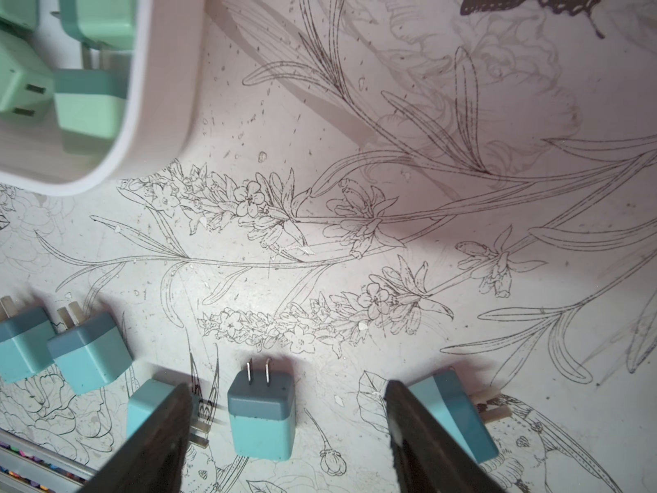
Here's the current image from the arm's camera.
Input: What's the distance from the claw tips to the teal plug at column 260, row 396, in cm?
Output: approximately 9.5 cm
Input: What's the z-distance of the teal-blue plug at column 91, row 356 from the camera, in cm?
Output: approximately 19.6 cm
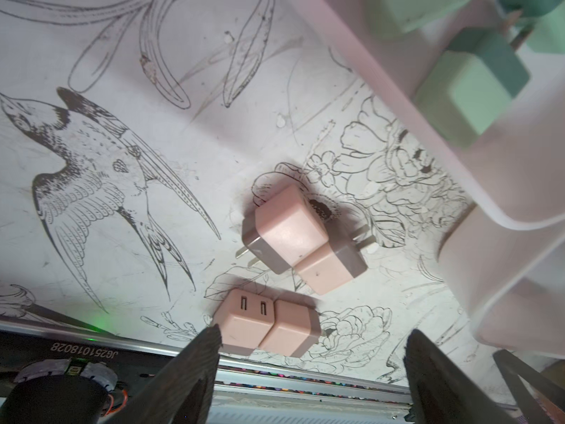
Input: What's the distance from the claw tips to the teal plug at column 394, row 18, in cm?
Output: approximately 13.0 cm
Input: What's the z-distance of the teal box at column 479, row 75 from the camera, in cm?
Output: approximately 11.9 cm
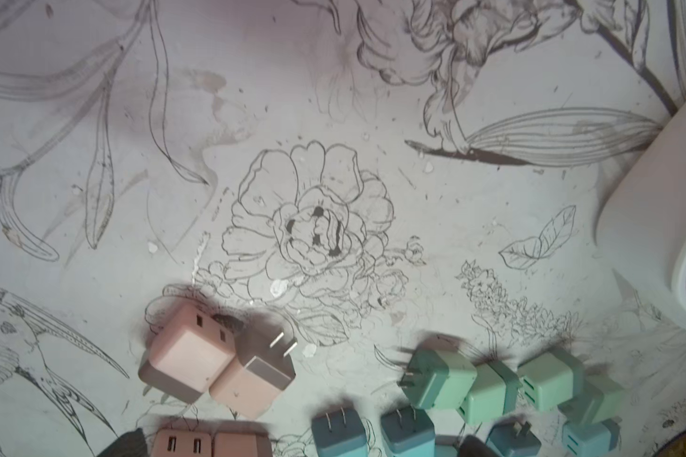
Input: What's the distance from the claw tips to the plug at column 258, row 376, in cm?
Output: approximately 11.2 cm
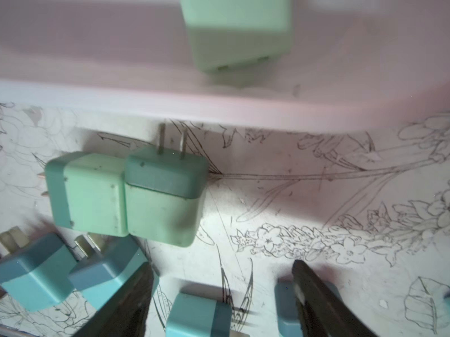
Input: What's the distance from the claw tips to the plug at column 31, row 271, in cm?
Output: approximately 13.9 cm
